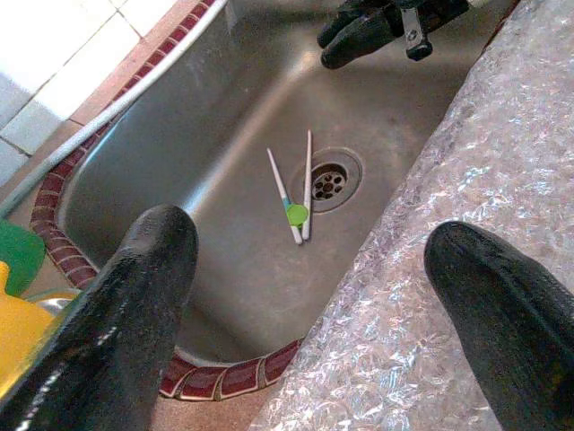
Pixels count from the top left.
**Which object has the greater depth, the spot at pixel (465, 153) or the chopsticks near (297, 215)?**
the chopsticks near (297, 215)

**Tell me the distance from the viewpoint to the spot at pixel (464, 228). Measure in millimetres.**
90 millimetres

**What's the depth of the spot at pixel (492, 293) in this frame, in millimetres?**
73 millimetres

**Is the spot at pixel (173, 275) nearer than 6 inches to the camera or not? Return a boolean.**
true

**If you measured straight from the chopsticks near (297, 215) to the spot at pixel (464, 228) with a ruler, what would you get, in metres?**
0.304 metres

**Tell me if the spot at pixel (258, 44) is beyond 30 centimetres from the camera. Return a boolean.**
true

